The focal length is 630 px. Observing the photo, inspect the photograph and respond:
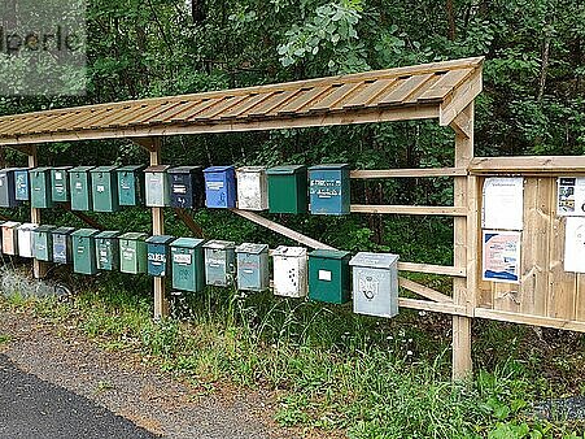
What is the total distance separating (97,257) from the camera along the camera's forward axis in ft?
19.5

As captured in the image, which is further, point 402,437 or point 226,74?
point 226,74

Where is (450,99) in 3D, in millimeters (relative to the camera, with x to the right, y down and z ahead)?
(908, -689, 3661)

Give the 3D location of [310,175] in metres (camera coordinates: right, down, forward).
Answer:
(0.13, -0.30, 4.43)

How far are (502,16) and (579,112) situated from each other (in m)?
2.37

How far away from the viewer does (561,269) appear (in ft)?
12.0

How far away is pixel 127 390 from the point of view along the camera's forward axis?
176 inches

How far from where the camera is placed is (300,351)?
4686mm

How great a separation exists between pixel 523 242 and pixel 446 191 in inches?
135

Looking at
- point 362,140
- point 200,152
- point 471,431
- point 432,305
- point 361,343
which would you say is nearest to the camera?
point 471,431

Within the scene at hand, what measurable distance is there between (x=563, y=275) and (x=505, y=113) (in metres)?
5.81

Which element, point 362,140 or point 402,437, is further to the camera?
point 362,140

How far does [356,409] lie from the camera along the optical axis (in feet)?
12.7

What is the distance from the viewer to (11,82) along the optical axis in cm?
950

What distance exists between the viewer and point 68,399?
4.32 m

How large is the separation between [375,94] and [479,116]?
13.8ft

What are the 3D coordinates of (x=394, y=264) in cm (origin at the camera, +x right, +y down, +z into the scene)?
(66, 29, 410)

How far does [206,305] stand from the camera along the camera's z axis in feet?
19.3

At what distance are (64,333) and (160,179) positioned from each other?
173cm

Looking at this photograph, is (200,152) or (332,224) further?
(200,152)

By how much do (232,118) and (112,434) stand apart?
2284 millimetres

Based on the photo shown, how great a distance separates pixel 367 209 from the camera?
4390mm

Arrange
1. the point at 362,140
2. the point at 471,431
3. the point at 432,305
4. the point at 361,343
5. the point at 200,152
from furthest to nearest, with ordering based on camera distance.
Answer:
1. the point at 200,152
2. the point at 362,140
3. the point at 361,343
4. the point at 432,305
5. the point at 471,431
